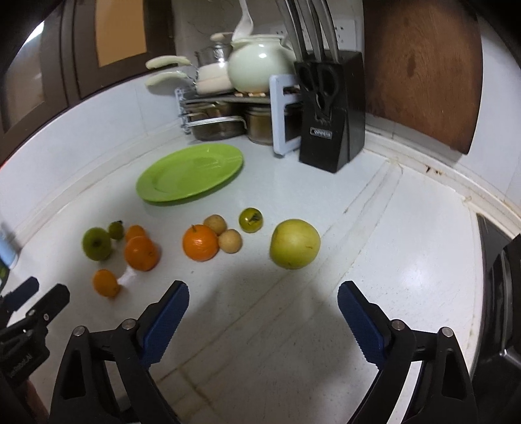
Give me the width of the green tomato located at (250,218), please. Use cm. 2.9 cm
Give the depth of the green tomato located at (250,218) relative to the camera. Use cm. 23.5 cm
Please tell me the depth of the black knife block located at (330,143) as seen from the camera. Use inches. 12.4 in
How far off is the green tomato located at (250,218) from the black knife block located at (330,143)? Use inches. 8.0 in
